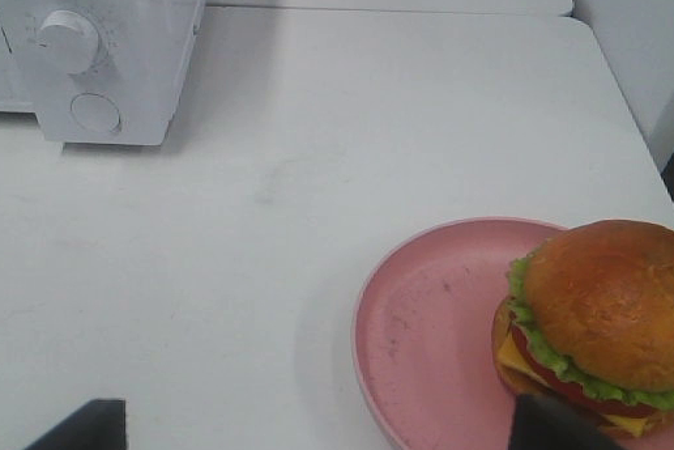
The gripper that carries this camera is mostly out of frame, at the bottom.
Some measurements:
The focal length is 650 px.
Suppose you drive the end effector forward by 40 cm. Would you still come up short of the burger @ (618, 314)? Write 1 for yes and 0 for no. 0
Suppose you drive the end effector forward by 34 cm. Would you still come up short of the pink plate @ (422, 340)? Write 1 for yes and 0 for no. 0
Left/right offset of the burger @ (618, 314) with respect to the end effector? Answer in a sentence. Measured sideways from the fingers, the position of the burger @ (618, 314) is 14.4 cm right.
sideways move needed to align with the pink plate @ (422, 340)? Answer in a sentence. The TCP must translate sideways to align with the pink plate @ (422, 340), by 7.1 cm right.
